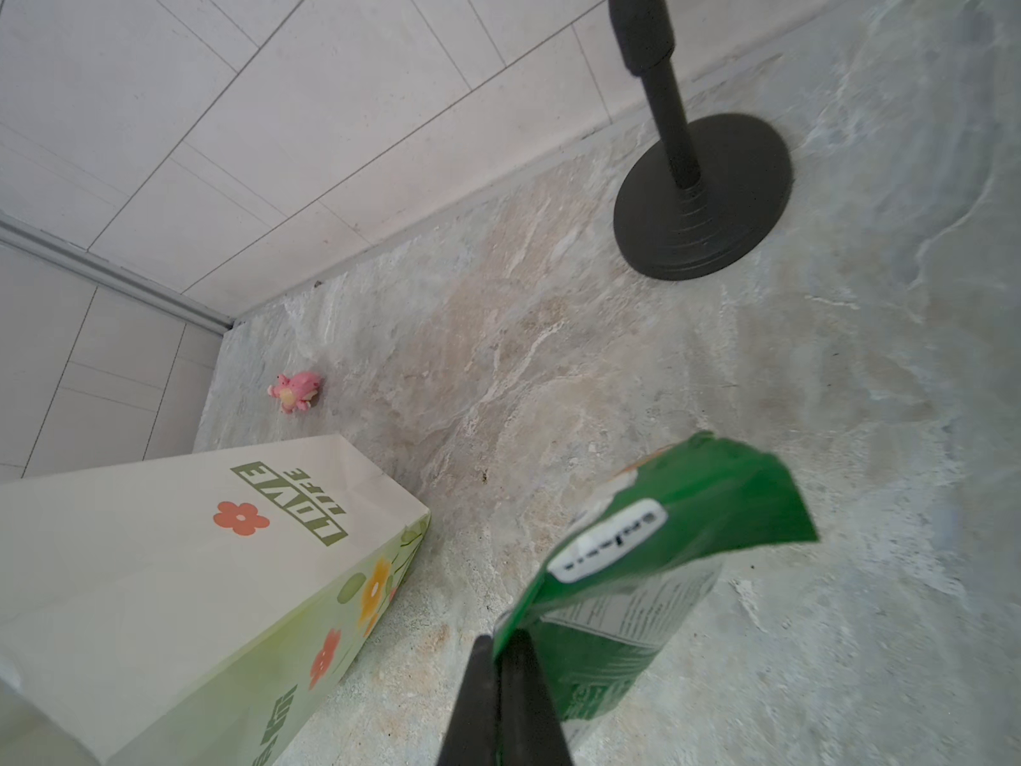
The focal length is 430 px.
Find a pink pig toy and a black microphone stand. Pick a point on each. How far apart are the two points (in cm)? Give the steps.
Pink pig toy: at (297, 391), depth ≈ 50.3 cm
Black microphone stand: at (701, 219), depth ≈ 28.7 cm
Difference across the image ≈ 38.9 cm
Depth difference = 50.3 - 28.7 = 21.6 cm
Distance = sqrt(difference across the image^2 + depth difference^2) = sqrt(38.9^2 + 21.6^2) = 44.5 cm
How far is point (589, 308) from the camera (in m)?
0.335
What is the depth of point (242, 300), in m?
0.718
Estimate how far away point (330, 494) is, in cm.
29.7
